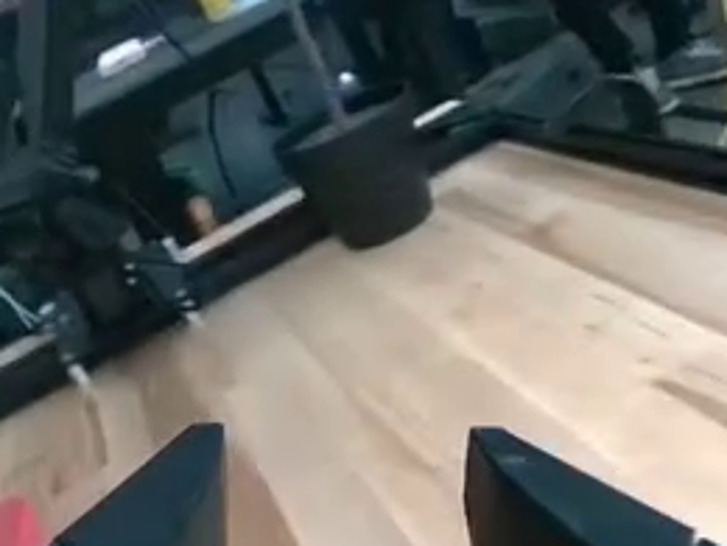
further back: point 585,292 or point 180,452: point 585,292
est. distance point 585,292 to point 429,303 (inches): 4
point 476,37 depth value (inches): 143
point 429,303 distance to camera (inches): 24
true distance point 476,37 to point 706,256 (inches): 128
depth at point 521,334 (inches): 21
Euclidean point 471,155–point 521,334 (inches): 13
depth to point 471,155 (inches): 33
